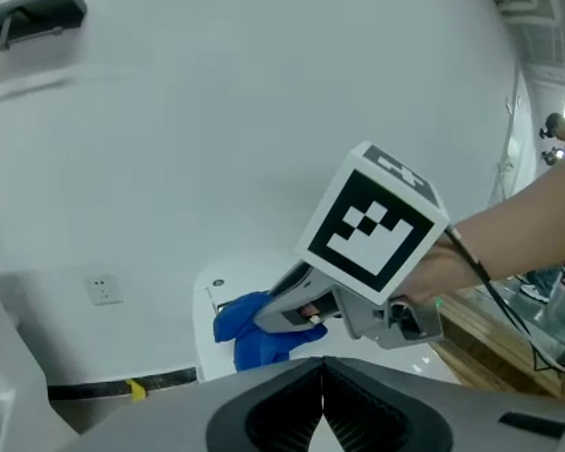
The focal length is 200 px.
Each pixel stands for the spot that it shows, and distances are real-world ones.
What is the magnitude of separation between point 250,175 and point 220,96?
195mm

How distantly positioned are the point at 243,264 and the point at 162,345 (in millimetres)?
404

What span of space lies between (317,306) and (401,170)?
0.376 feet

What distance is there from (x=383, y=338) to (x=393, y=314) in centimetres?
2.7

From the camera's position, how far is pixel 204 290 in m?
0.365

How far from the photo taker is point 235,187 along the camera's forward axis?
49.8 cm

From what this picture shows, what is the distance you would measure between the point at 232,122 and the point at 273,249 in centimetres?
34.4

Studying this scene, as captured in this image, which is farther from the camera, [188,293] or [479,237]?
[188,293]

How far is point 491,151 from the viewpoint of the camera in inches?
41.67

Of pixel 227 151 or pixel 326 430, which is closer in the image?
pixel 326 430

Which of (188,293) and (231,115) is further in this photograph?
(188,293)

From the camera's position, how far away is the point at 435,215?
0.083 meters

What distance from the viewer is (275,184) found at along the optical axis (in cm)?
53.4

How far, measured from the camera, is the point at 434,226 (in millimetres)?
84

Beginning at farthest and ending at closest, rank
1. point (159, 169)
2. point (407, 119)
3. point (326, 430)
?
point (407, 119) > point (159, 169) > point (326, 430)

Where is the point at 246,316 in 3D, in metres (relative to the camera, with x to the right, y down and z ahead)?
(-0.040, 0.092, 0.195)

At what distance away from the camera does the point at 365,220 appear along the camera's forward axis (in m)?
0.097

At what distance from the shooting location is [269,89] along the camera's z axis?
0.453 metres

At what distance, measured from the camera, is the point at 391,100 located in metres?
0.586

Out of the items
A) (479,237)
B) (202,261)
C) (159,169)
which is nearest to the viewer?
(479,237)

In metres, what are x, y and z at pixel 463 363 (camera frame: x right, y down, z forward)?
(0.809, 0.618, 0.541)

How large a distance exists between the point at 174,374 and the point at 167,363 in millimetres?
63

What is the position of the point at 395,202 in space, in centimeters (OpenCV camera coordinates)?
(5.5, -1.3, 8.9)
